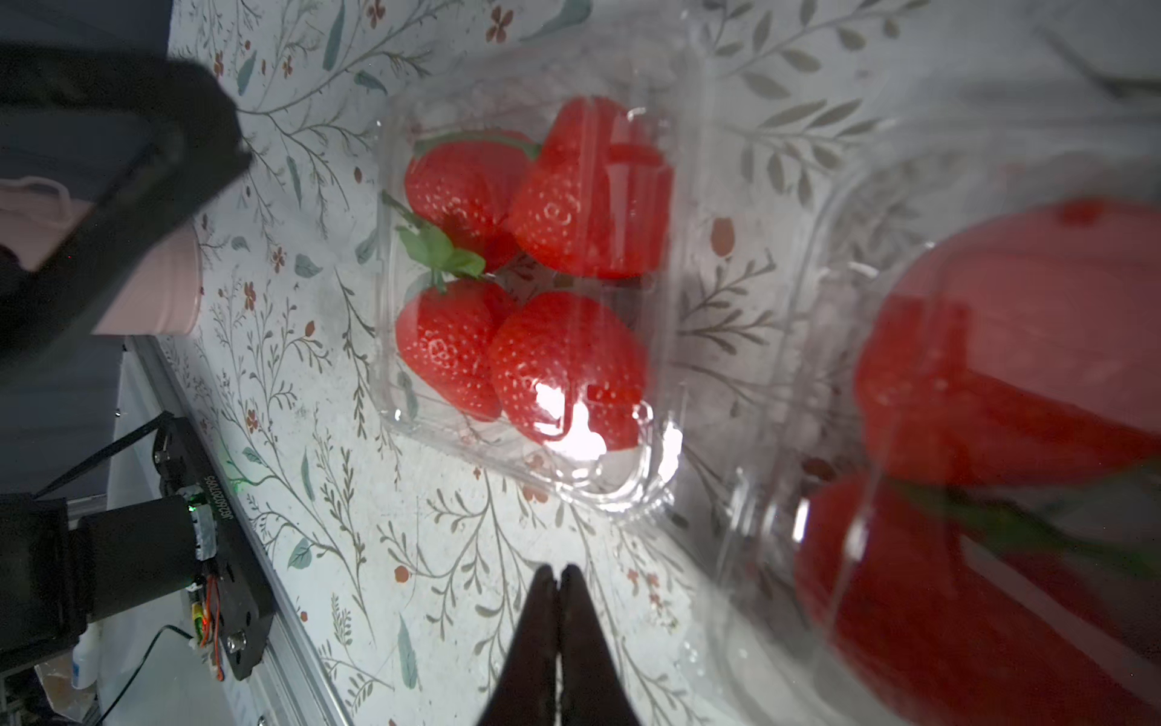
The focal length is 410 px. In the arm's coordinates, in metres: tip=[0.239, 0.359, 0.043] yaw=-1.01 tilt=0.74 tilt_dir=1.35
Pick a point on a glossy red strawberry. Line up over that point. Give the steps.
Glossy red strawberry: at (445, 326)
Spot straight below the gripper: (625, 538)
Error right in the picture: about -0.036 m
Error up in the picture: about 0.058 m
Picture right, in the arm's axes = (cos(yaw), sin(yaw)) = (cos(-1.01), sin(-1.01)) = (0.532, -0.847)
Picture up, in the arm's axes = (-sin(yaw), cos(yaw)) = (0.847, 0.532)
Move = error right * picture right + error up * picture up = -0.036 * (0.532, -0.847) + 0.058 * (0.847, 0.532) = (0.030, 0.061) m
Target = tip + move = (0.239, 0.359) + (0.030, 0.061) = (0.269, 0.420) m
Length of the move = sqrt(0.030^2 + 0.061^2) = 0.068 m
Lined up before the move (within 0.02 m)? 0.068 >= 0.02, so no
